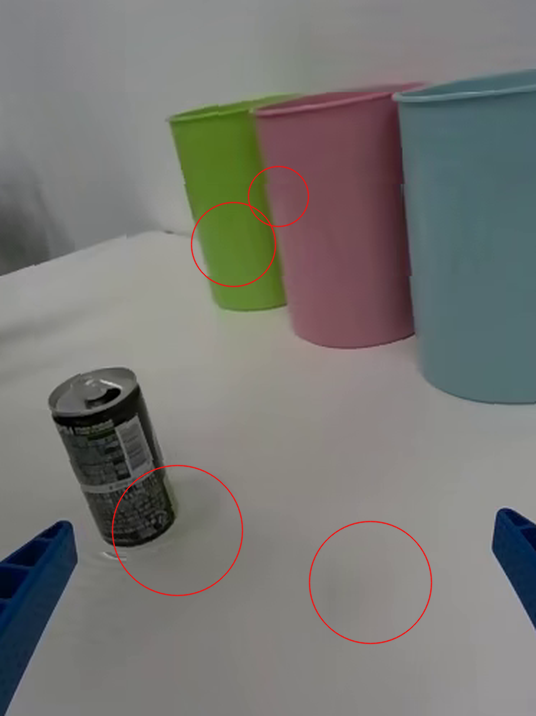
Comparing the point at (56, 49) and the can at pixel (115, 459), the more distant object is the point at (56, 49).
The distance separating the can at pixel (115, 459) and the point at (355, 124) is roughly 31.7 cm.
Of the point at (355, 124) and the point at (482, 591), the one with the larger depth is the point at (355, 124).
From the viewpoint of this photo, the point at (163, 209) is 106.6 cm away.
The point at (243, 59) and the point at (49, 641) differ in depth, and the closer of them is the point at (49, 641).
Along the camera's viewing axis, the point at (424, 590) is 29.0 cm out.
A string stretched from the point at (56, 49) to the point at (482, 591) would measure 124.9 cm.
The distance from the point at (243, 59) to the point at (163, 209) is 38.8 cm.
